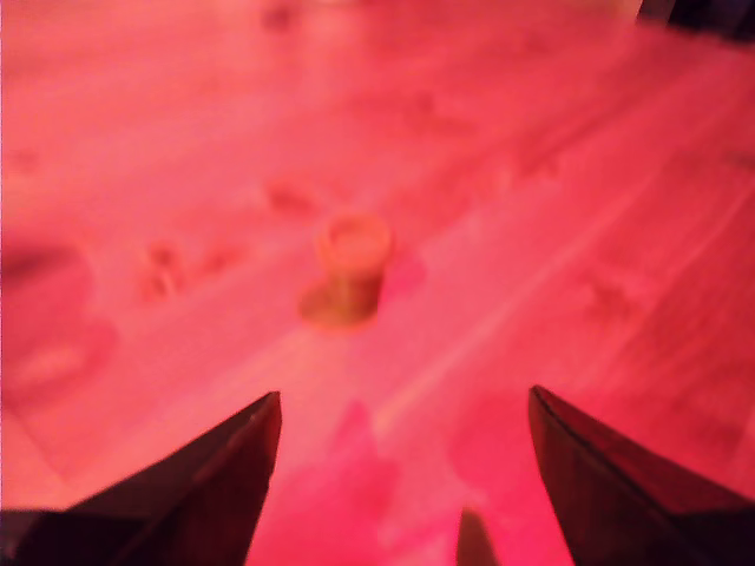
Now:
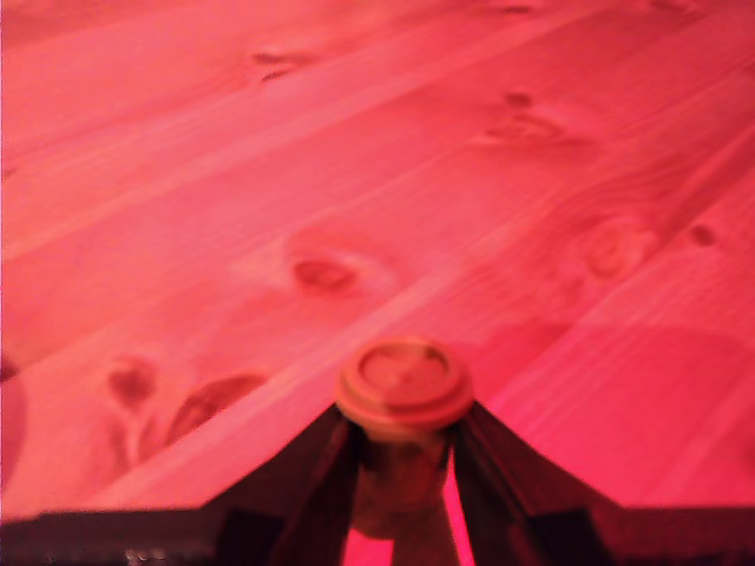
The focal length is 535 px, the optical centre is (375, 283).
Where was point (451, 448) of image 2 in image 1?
on the gripper
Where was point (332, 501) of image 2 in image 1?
on the gripper
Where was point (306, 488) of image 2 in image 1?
on the gripper
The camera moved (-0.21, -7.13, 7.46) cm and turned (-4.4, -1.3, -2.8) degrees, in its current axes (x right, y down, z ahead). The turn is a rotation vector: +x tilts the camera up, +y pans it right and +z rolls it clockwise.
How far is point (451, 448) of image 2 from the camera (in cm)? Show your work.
In image 1: it moves with the camera, so can't triangulate
Depth: about 11.8 cm
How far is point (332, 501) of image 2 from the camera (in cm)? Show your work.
In image 1: it moves with the camera, so can't triangulate
Depth: about 10.0 cm
